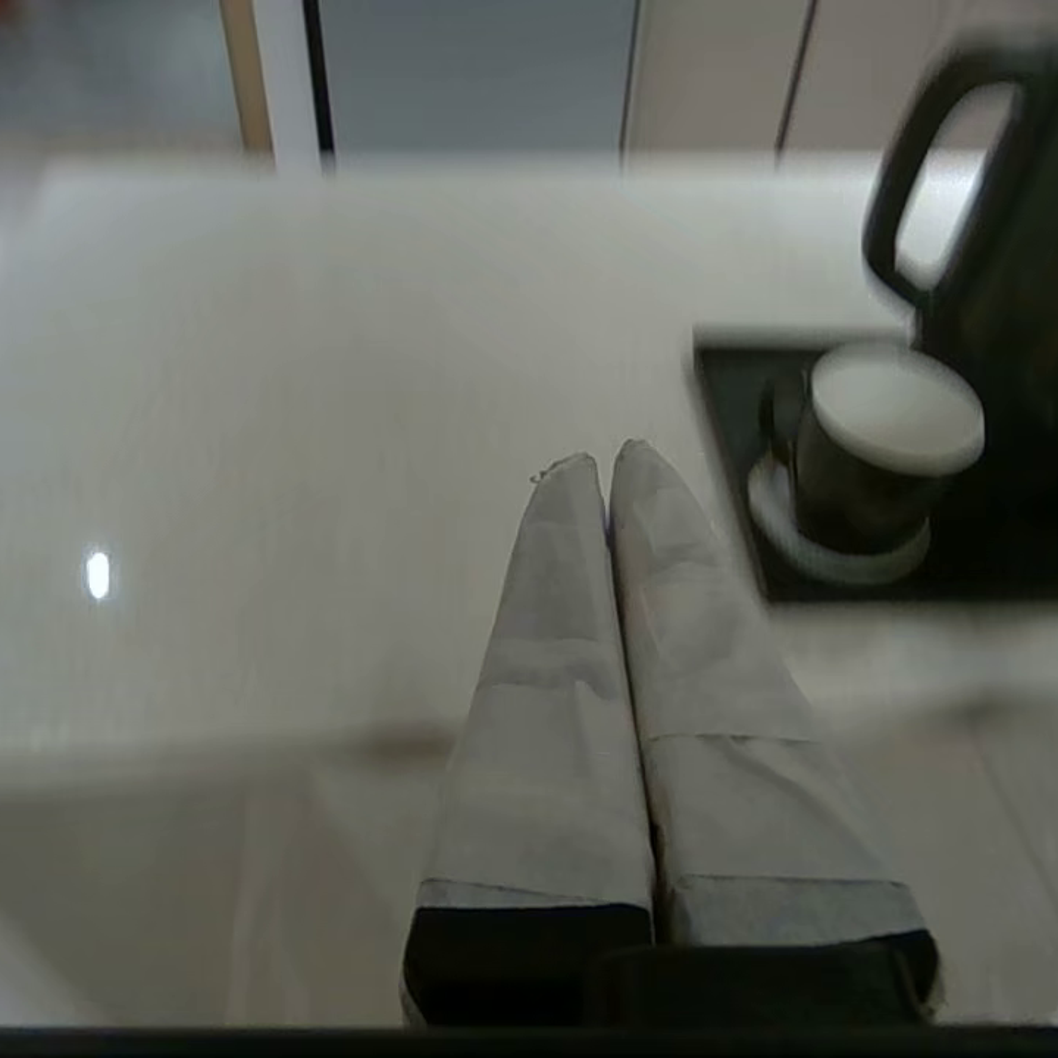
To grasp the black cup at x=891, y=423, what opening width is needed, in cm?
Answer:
Looks like 10.4 centimetres.
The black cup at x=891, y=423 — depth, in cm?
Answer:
I'd say 49.4 centimetres.
